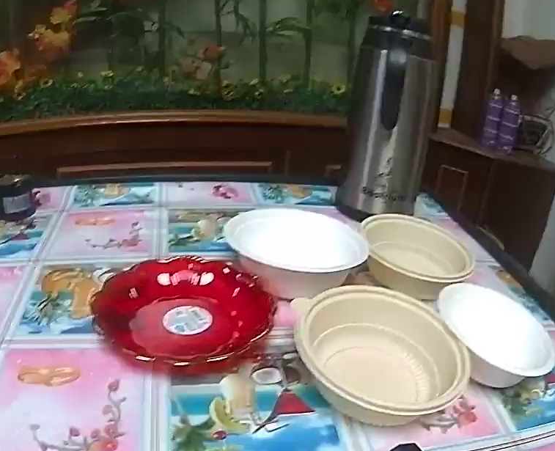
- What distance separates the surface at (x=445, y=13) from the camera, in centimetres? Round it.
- ~132 cm
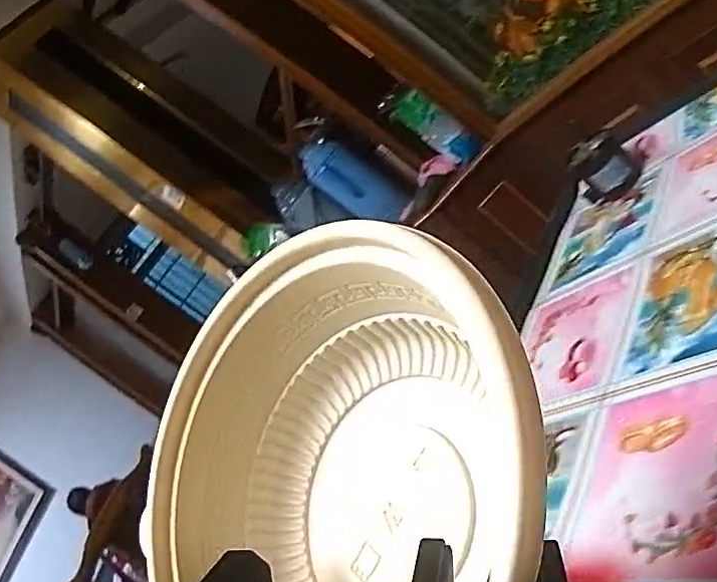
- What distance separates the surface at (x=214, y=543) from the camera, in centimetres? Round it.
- ~19 cm
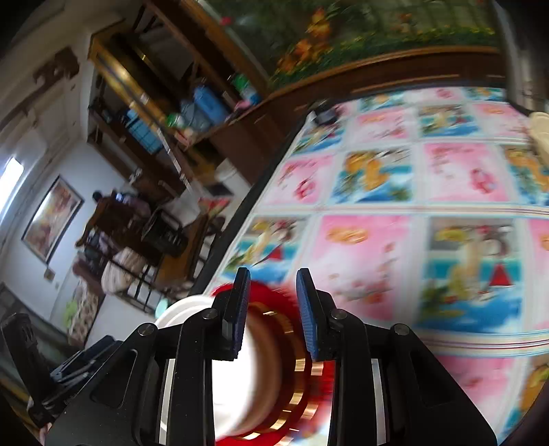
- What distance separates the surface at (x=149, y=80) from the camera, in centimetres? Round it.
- ~140 cm
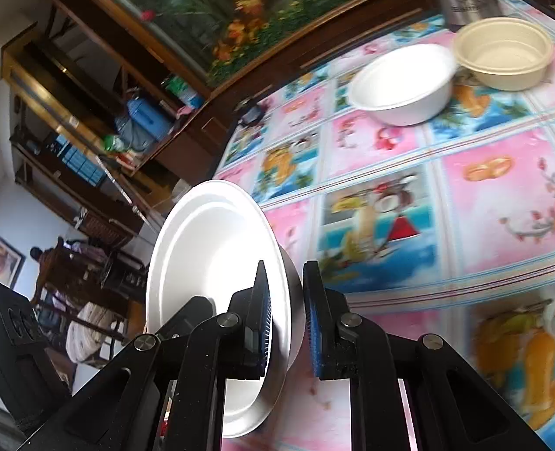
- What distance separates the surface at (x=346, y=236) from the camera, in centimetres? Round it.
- ~26 cm
